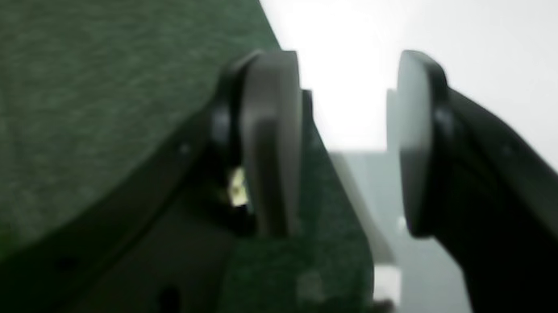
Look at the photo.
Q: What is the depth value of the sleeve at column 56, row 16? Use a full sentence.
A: The depth of the sleeve at column 56, row 16 is 16.5 centimeters.
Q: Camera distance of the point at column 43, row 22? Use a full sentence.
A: The camera sees the point at column 43, row 22 at a depth of 16.5 centimeters.
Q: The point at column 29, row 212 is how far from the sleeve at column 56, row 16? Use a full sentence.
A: From the sleeve at column 56, row 16 to the point at column 29, row 212 it is 6.7 centimeters.
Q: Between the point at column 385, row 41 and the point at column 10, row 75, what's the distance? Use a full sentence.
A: The Euclidean distance from the point at column 385, row 41 to the point at column 10, row 75 measures 12.9 centimeters.
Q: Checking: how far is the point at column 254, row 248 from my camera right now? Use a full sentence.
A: The camera depth at the point at column 254, row 248 is 16.2 centimeters.
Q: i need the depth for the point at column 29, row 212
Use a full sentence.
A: The camera depth at the point at column 29, row 212 is 17.1 centimeters.
